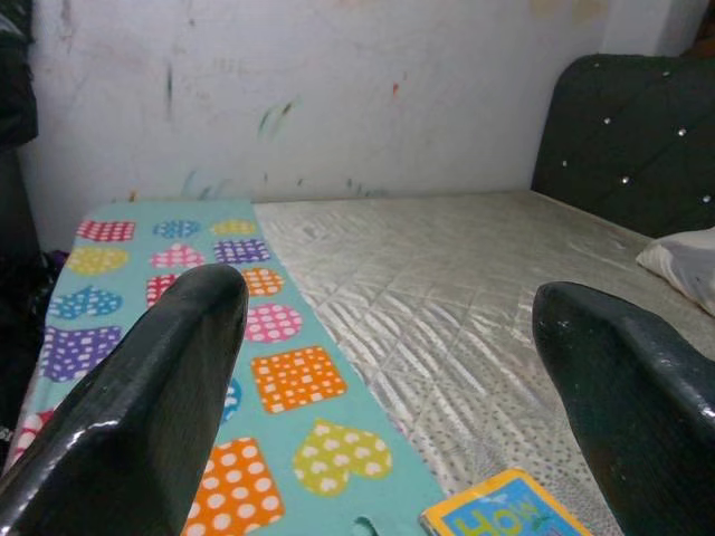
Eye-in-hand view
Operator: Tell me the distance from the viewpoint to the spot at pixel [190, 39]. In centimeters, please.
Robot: 121.6
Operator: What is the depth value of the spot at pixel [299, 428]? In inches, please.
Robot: 23.9
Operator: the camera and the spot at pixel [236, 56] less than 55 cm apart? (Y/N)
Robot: N
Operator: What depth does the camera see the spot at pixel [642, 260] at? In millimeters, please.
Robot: 1243
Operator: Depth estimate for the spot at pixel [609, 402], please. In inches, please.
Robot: 3.0
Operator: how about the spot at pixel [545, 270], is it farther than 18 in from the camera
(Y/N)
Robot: Y
